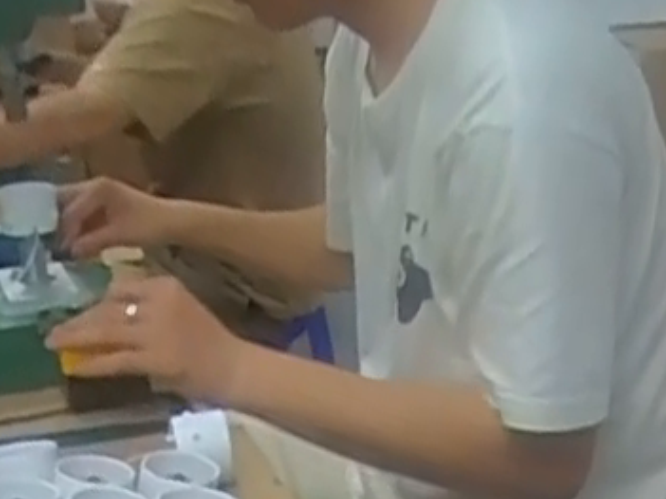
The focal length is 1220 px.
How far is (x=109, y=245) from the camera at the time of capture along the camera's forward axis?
130.9 cm

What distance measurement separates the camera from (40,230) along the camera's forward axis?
3.632 feet

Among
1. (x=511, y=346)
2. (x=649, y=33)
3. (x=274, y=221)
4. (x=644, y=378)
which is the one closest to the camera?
(x=511, y=346)

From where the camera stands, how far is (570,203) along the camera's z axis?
2.884 ft

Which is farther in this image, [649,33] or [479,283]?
[649,33]

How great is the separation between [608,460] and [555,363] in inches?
6.60

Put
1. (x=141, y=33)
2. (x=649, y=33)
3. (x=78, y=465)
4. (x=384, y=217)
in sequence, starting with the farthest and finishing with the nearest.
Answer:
(x=649, y=33)
(x=141, y=33)
(x=384, y=217)
(x=78, y=465)

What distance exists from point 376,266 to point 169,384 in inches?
11.46

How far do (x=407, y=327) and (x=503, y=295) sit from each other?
16.8 cm

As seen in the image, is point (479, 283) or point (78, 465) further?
point (479, 283)

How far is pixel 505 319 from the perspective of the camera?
0.874 metres

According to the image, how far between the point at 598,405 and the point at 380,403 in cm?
16.3

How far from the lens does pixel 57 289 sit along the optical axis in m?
1.062

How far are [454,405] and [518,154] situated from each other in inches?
7.49

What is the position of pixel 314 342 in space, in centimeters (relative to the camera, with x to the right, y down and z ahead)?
(-3.5, 17.1, 223.5)

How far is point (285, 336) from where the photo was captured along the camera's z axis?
7.287ft

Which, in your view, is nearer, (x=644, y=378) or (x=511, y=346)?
(x=511, y=346)

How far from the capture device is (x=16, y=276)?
110.1cm

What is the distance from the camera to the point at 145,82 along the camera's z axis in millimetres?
2042

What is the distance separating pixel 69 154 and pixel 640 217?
123.8cm

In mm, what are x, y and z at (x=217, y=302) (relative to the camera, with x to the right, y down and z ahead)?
(-193, 89, 2035)

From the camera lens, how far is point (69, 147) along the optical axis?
6.331ft

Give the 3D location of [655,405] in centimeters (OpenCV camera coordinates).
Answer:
(26.6, 12.9, 100.8)
